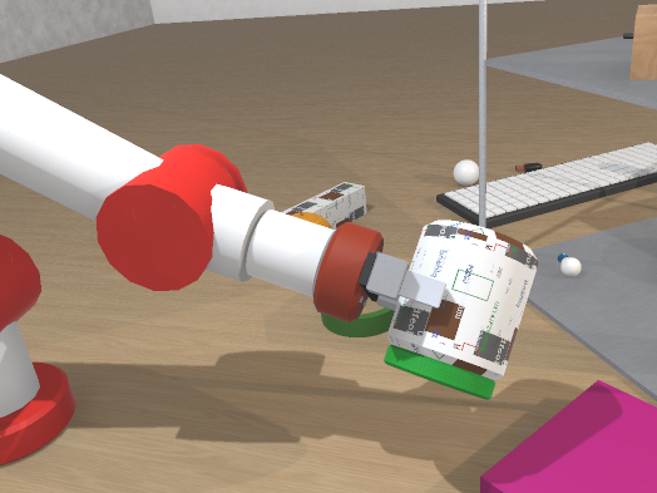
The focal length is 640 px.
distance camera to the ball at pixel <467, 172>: 103 centimeters.
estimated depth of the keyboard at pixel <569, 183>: 97 centimeters.
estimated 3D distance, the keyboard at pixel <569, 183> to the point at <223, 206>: 67 centimeters.
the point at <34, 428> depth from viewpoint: 57 centimeters.
